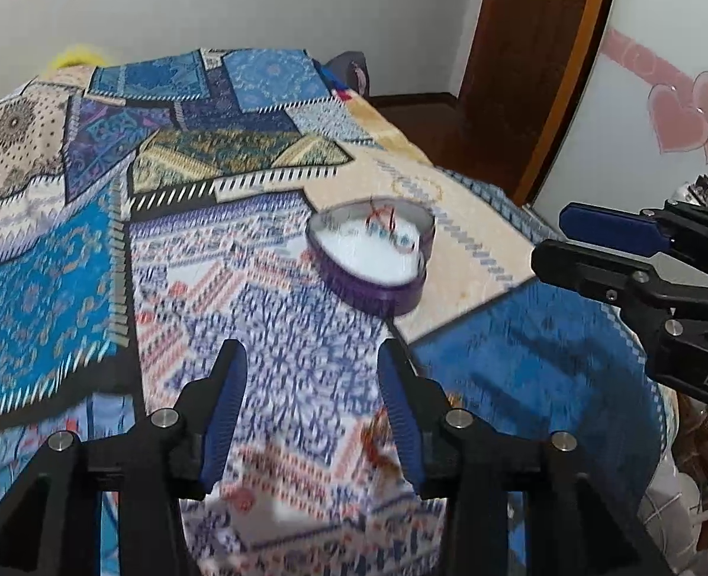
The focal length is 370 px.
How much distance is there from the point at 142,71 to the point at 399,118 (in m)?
1.54

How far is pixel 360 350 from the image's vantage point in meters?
0.24

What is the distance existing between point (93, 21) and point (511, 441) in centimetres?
151.1

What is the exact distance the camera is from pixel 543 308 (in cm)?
25.8

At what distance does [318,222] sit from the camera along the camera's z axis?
274mm

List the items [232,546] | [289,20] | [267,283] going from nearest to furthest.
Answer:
[232,546] < [267,283] < [289,20]

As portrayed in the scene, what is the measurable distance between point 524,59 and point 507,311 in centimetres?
192.8

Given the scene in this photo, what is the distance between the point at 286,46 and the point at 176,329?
154.1 centimetres

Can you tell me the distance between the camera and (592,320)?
0.26 m

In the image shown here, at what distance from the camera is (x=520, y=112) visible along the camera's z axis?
169.4cm

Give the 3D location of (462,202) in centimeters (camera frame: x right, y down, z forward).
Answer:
(11.0, -8.3, 34.8)

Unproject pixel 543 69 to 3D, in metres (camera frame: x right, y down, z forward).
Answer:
(1.019, -1.085, 1.447)

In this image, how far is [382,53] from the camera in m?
1.60

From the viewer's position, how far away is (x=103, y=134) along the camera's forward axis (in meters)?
0.41

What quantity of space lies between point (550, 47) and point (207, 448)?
2055 millimetres

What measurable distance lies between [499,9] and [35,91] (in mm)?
2123

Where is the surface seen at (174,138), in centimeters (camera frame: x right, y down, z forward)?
(-19.5, -16.2, 34.1)

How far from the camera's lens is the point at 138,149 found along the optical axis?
35.8 centimetres

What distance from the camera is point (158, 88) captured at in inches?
23.00

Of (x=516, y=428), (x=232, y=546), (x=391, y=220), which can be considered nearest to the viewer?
(x=232, y=546)

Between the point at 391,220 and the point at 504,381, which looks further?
the point at 391,220

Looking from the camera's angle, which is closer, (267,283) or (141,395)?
(141,395)

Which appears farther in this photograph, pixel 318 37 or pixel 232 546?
pixel 318 37
